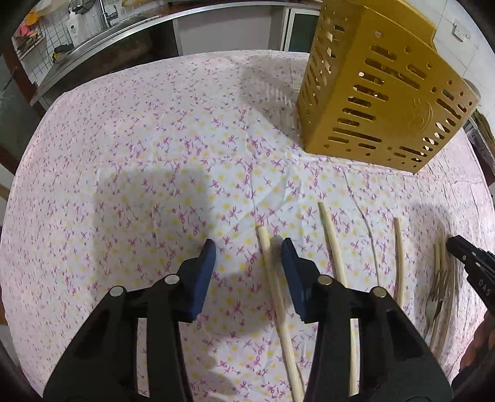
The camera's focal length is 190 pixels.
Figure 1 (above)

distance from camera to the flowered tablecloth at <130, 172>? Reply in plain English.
It's roughly 14.1 cm from the lens.
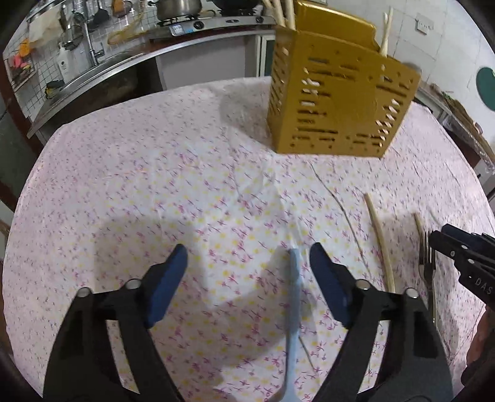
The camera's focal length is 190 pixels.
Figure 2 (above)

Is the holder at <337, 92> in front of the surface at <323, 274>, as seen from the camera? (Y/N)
N.
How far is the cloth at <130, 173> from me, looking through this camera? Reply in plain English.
The cloth at <130, 173> sits about 17.9 cm away.
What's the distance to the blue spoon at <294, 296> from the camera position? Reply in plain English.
Maybe 12.3 cm.
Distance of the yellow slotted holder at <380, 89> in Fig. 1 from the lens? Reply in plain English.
Close to 8.7 cm.
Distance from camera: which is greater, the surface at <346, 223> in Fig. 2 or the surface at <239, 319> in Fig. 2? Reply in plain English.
The surface at <346, 223> in Fig. 2 is further.
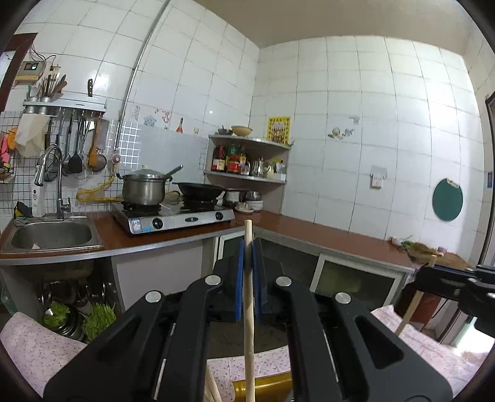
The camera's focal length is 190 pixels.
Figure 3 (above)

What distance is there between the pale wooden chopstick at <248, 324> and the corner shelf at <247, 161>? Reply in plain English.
~173.9 cm
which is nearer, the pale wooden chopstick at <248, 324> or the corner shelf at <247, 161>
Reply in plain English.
The pale wooden chopstick, by the look of it.
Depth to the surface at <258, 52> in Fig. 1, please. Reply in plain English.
23.0 cm, roughly.
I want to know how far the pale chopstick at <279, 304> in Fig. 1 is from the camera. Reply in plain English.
It's 11.0 cm away.
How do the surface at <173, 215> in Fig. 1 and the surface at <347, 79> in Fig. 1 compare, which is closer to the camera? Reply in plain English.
The surface at <347, 79> in Fig. 1 is nearer.
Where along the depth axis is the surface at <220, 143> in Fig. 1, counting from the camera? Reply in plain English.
About 15.4 cm.
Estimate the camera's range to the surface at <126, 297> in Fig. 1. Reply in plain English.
6.2 cm from the camera.
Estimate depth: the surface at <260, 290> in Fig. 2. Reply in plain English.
The depth is 12.6 cm.
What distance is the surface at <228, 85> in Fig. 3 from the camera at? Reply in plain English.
It's roughly 166.4 cm from the lens.
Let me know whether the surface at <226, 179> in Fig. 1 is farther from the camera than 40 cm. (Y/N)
N.
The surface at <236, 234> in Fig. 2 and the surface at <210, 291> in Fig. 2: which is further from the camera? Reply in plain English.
The surface at <236, 234> in Fig. 2, by depth.
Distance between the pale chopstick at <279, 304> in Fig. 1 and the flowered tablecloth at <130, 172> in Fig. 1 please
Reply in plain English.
Around 15.4 cm, point to point.
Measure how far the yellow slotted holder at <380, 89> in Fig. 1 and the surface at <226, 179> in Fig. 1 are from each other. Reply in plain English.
It's about 13.0 cm.
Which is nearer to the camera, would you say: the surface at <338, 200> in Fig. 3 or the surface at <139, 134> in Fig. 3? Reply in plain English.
I'd say the surface at <139, 134> in Fig. 3.
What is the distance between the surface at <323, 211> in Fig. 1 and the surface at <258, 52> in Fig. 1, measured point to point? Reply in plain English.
I'd say 25.5 cm.
